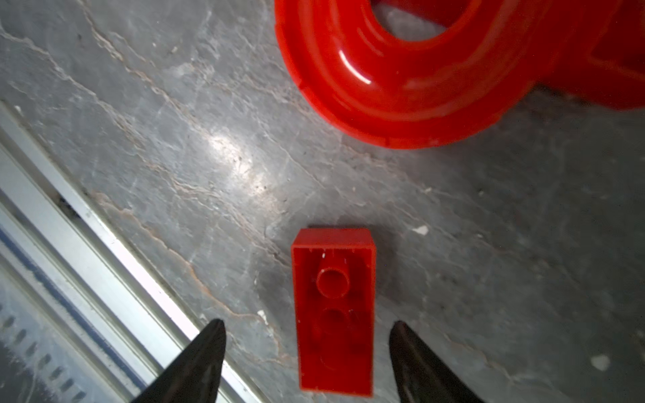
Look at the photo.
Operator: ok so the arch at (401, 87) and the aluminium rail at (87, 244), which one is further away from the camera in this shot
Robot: the aluminium rail
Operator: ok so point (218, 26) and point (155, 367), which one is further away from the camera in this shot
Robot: point (155, 367)
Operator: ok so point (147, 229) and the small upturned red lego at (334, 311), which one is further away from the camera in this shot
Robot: point (147, 229)
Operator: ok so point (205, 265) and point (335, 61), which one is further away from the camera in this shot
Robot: point (205, 265)
